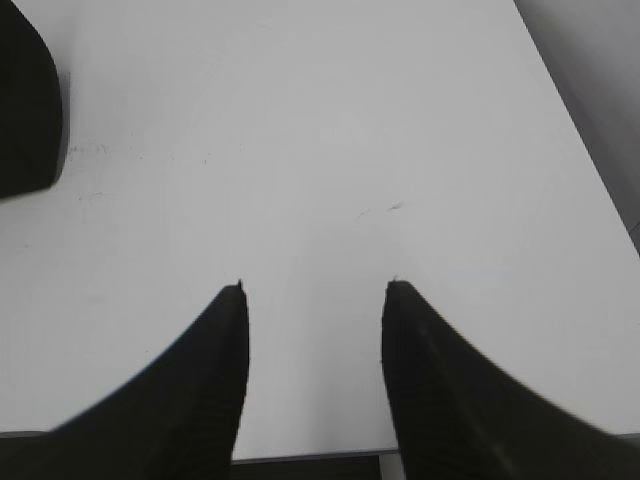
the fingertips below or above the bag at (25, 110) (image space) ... below
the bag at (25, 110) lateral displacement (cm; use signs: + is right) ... -22.0
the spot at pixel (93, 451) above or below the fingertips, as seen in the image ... below
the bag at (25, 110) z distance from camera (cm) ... 38.2
